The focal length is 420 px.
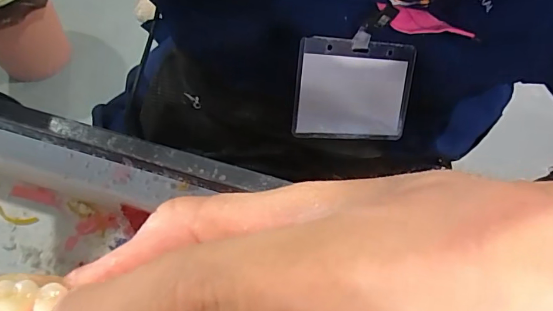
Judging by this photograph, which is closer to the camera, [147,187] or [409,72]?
[147,187]

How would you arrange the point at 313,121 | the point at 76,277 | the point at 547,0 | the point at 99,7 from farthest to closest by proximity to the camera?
the point at 99,7
the point at 313,121
the point at 547,0
the point at 76,277

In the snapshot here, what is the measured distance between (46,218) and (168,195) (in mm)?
111

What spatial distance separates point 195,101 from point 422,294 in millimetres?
351

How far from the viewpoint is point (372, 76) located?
1.157ft

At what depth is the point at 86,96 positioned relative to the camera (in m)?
1.379

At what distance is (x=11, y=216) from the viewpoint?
0.337 metres

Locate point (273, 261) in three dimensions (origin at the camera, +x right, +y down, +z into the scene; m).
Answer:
(0.000, 0.014, 0.056)

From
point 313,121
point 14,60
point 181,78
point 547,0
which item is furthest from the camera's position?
point 14,60

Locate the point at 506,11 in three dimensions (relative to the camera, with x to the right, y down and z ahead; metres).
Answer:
(0.144, -0.090, 0.261)

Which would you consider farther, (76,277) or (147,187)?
(147,187)

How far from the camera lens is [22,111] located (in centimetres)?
28.9

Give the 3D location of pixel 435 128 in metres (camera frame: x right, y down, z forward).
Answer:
(0.149, -0.025, 0.390)

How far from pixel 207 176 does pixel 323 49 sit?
14.3cm

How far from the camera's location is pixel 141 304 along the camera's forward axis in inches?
2.40

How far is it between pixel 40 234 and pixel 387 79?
1.024 feet

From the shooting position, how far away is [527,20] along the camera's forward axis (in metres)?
0.247

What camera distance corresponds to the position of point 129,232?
33.2cm

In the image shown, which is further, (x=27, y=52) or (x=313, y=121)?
(x=27, y=52)

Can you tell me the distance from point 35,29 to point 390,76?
4.079ft

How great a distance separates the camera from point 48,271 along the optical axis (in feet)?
1.040

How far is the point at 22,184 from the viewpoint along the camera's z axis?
353 mm

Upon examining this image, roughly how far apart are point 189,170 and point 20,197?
0.178 m
